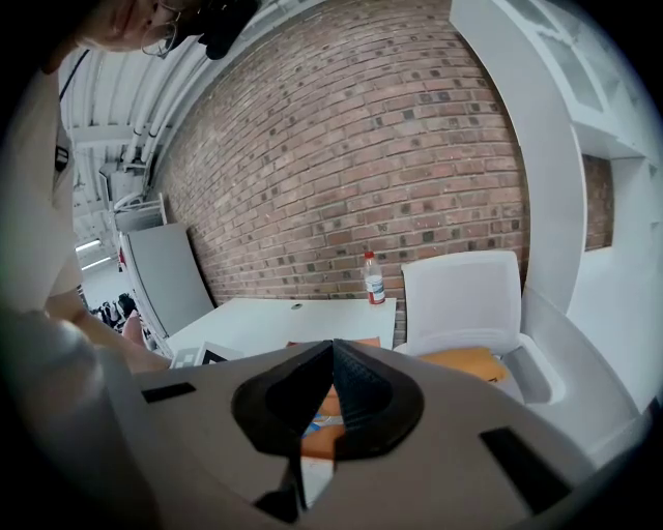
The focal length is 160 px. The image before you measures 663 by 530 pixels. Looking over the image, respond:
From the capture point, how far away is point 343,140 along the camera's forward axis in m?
0.530

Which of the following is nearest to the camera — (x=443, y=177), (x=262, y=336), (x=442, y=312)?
(x=443, y=177)

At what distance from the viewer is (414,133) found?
1.424 ft

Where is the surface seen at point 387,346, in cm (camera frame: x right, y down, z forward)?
(16.2, 24.4, 41.7)

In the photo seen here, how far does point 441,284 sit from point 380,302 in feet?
0.814

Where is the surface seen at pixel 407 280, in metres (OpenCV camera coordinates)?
(0.288, 0.063, 0.568)

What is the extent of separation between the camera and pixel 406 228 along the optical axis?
22.24 inches

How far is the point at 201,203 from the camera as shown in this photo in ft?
3.196

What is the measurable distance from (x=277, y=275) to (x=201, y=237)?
2.889 feet

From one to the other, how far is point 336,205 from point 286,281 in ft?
1.659

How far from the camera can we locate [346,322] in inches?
23.29

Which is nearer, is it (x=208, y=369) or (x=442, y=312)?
(x=208, y=369)

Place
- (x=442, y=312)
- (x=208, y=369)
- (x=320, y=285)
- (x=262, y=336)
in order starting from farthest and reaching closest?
1. (x=320, y=285)
2. (x=262, y=336)
3. (x=442, y=312)
4. (x=208, y=369)

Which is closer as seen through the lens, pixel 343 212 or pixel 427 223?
pixel 427 223

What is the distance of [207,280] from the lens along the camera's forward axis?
4.218ft

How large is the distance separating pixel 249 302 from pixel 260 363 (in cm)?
110.9

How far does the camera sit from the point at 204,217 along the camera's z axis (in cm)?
100.8

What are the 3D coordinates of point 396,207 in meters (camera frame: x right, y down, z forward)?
(0.240, -0.214, 0.553)

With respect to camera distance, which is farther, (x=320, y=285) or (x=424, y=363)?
(x=320, y=285)

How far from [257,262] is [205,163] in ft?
2.836

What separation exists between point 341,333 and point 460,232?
58.9 centimetres

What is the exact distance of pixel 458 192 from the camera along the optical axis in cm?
45.1

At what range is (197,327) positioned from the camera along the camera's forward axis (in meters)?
0.814
